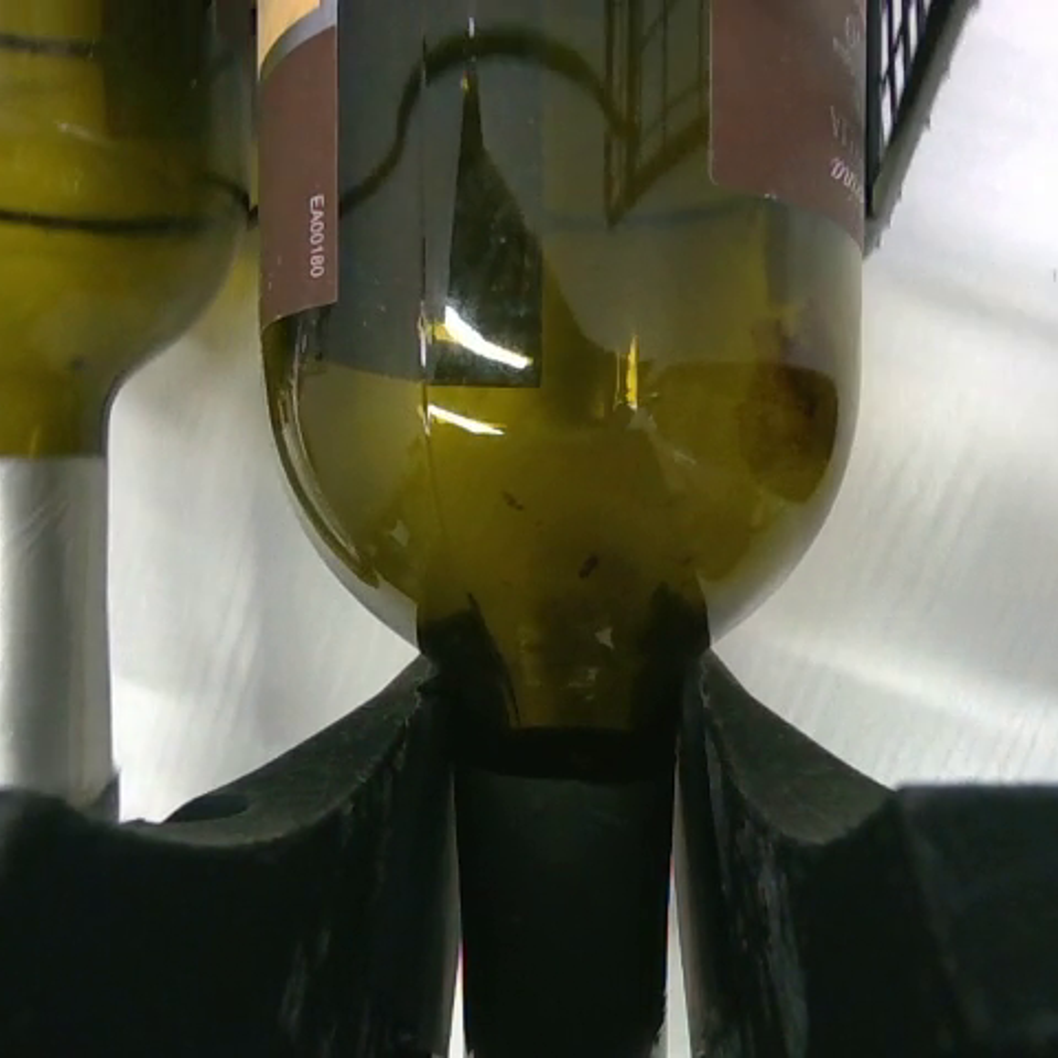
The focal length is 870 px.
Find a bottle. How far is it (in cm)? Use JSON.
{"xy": [563, 225], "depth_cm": 8.2}
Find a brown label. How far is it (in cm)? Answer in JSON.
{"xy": [787, 56], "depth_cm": 8.6}
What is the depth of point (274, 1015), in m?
0.062
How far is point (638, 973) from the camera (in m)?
0.106
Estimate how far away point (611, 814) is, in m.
0.101
